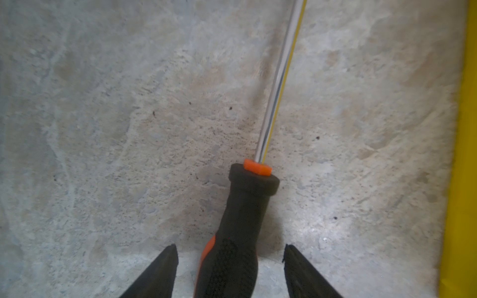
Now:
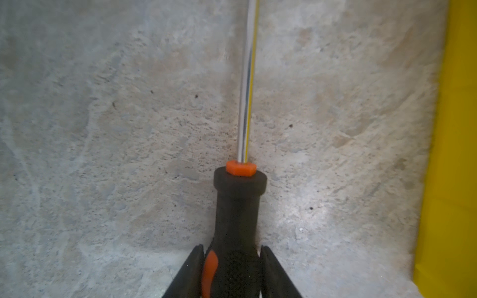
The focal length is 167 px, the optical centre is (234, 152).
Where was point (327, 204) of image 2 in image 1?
[351, 215]
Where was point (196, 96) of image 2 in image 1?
[230, 108]
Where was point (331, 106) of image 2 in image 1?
[356, 121]
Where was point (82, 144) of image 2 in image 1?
[120, 149]
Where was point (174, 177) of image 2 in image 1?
[204, 183]
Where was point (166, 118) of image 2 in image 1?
[201, 127]
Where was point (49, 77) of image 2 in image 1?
[98, 87]
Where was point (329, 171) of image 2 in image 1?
[353, 182]
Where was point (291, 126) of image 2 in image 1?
[317, 138]
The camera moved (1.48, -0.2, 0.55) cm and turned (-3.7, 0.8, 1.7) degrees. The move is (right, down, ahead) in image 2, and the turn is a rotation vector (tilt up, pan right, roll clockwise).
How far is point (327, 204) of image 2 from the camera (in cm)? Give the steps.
Match in image 1: (351, 215)
Lens distortion: small
Corrected for the turn = (351, 215) rotated by (3.7, -0.8, -1.7) degrees = (347, 199)
Disparity in x = 347 - 327 = 20 px
Pixels from centre = 347 - 234 = 113 px
Depth = (focal length × move right - pixels from centre × move ahead) / disparity = (167 × 1.48 - 113 × 0.55) / 20 = (247.16 - 62.15) / 20 = 185.01 / 20 = 9.3 cm
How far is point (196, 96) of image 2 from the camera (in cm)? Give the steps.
Match in image 1: (230, 108)
Lens distortion: small
Corrected for the turn = (230, 108) rotated by (3.7, -0.8, -1.7) degrees = (226, 96)
Disparity in x = 226 - 196 = 30 px
Pixels from centre = 226 - 234 = -8 px
Depth = (focal length × move right - pixels from centre × move ahead) / disparity = (167 × 1.48 - (-8) × 0.55) / 30 = (247.16 - (-4.4)) / 30 = 251.56 / 30 = 8.4 cm
